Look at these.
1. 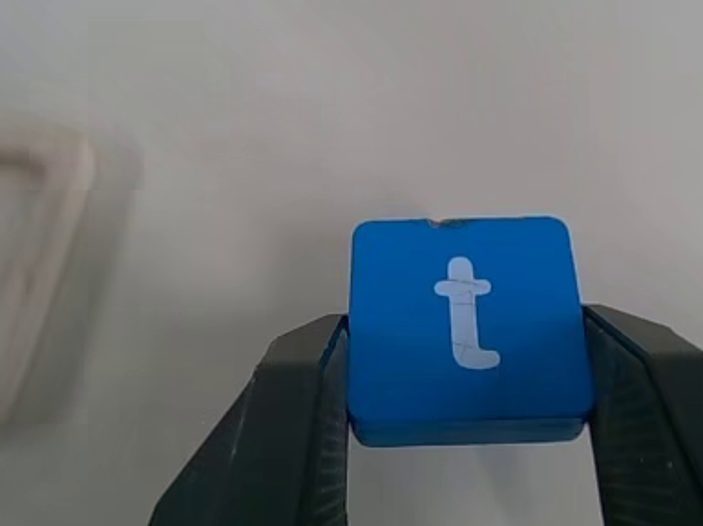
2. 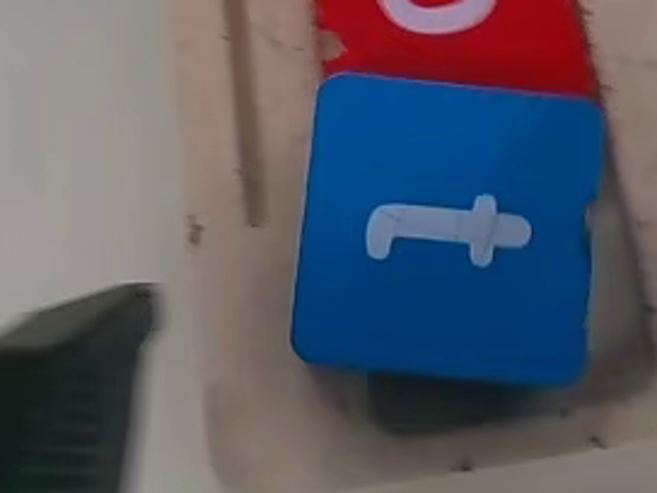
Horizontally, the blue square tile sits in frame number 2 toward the right.
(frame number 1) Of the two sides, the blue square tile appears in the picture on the right.
